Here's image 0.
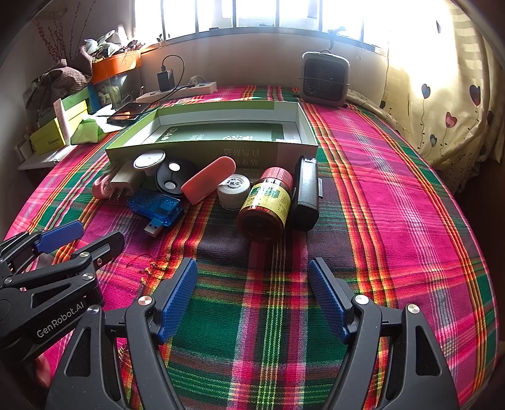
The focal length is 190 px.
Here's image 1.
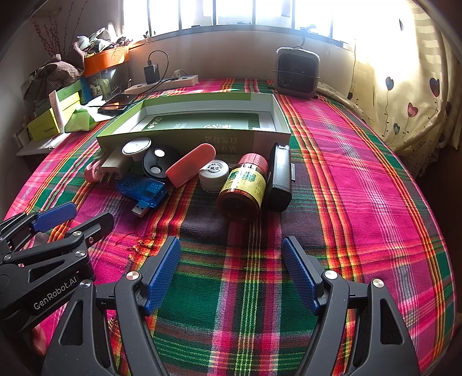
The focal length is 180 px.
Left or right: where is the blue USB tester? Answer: Left
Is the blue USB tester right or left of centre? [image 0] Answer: Left
